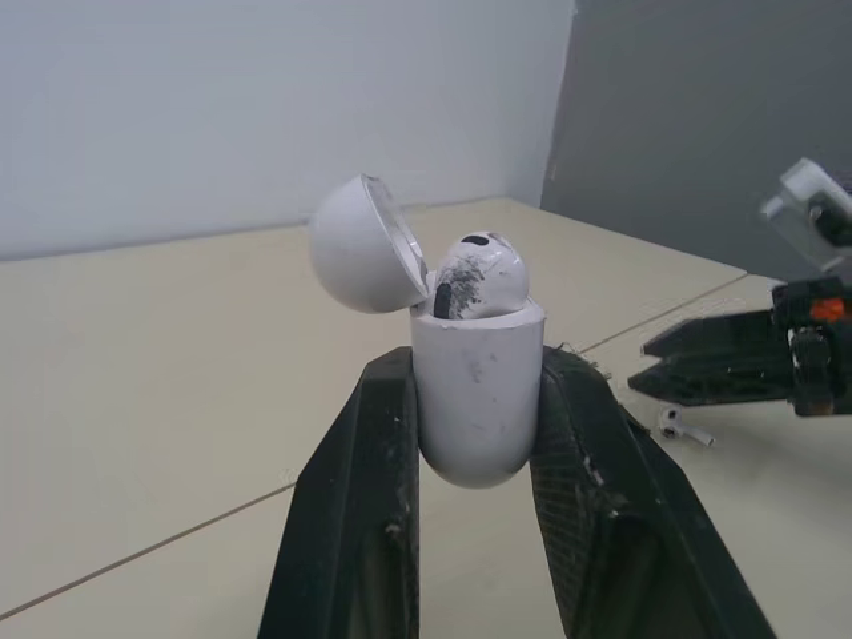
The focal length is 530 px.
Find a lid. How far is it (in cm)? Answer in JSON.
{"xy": [353, 246], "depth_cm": 6.9}
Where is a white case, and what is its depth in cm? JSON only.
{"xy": [475, 400], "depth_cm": 7.3}
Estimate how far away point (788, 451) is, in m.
0.290
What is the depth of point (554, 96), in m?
0.851
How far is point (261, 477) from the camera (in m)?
0.250
